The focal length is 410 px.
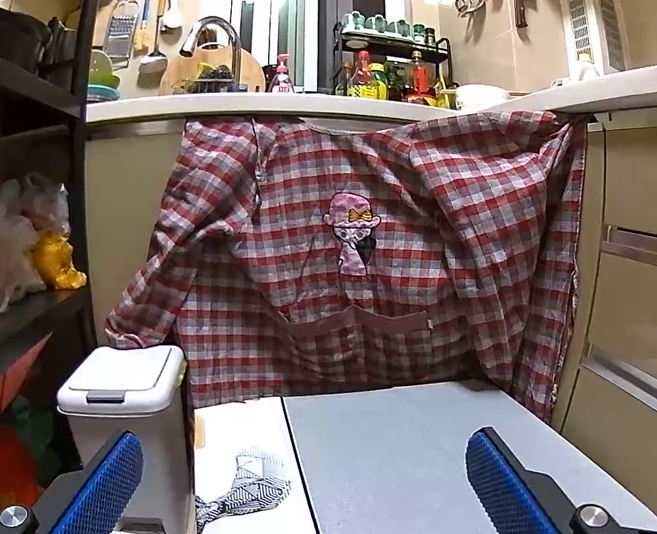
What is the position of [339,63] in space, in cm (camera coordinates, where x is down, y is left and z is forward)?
(-70.4, -4.4, 127.6)

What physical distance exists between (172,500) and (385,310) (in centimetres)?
52.2

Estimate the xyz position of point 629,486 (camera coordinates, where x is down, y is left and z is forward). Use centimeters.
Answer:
(27.6, -41.5, 37.4)

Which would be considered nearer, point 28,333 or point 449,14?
point 28,333

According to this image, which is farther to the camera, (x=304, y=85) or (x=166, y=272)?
(x=304, y=85)

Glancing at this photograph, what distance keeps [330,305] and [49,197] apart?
0.601 meters

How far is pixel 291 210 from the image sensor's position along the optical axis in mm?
773

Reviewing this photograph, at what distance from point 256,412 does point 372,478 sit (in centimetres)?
21.5

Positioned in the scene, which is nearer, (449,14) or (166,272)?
(166,272)

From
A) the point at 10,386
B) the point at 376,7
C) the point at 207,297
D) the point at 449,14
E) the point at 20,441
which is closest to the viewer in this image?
the point at 10,386

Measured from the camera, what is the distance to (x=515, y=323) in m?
0.625

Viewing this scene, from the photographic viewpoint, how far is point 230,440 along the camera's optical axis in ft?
1.618

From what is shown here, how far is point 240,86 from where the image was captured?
1.126 metres

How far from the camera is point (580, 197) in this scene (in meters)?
0.527

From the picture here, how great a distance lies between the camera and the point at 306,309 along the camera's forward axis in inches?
30.73

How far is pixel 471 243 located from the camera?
59.2cm

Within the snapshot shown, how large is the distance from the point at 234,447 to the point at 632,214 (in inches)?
24.30

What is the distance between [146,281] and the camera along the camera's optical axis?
0.697 meters

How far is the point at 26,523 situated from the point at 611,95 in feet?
2.134

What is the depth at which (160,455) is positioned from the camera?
1.866 ft

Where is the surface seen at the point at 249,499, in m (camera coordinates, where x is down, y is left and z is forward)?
(0.249, 0.084, 0.382)

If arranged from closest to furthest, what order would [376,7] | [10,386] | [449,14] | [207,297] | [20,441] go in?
1. [10,386]
2. [20,441]
3. [207,297]
4. [449,14]
5. [376,7]

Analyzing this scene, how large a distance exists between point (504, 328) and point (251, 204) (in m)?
0.503
